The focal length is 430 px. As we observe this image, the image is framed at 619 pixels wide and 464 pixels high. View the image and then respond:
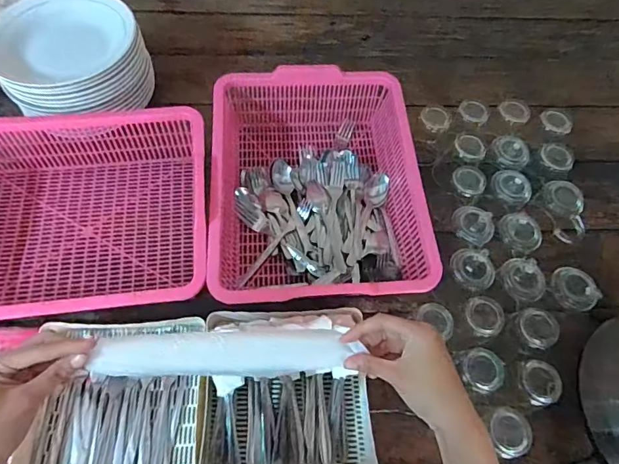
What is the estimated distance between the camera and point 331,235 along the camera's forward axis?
2.231 ft

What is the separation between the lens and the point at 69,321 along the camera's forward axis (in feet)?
2.063

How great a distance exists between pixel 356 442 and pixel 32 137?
67.9 cm

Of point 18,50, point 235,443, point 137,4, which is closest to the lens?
point 235,443

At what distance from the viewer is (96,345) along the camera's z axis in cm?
35.8

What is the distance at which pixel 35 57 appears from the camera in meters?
0.685

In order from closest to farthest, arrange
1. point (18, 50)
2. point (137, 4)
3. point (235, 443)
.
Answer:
point (235, 443) < point (18, 50) < point (137, 4)

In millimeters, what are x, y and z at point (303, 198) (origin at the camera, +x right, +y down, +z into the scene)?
(-9, -56, 707)

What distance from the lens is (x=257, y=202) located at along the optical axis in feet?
2.310

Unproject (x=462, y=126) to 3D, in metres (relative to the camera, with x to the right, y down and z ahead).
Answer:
(0.259, -0.178, 0.723)

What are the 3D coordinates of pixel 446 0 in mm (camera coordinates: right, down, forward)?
(317, -534, 973)

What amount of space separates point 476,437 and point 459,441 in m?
0.014

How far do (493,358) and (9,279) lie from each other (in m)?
0.688

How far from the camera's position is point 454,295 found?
0.672 metres

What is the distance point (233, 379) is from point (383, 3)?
0.848 meters

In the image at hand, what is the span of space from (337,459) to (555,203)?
19.27 inches

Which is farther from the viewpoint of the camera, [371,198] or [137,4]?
[137,4]

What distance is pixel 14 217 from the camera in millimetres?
690

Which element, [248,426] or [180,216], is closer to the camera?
[248,426]

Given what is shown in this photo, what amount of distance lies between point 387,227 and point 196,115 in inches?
13.79

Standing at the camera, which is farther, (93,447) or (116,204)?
(116,204)

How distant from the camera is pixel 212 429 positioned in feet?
1.878

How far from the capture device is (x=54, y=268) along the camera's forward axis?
661 mm
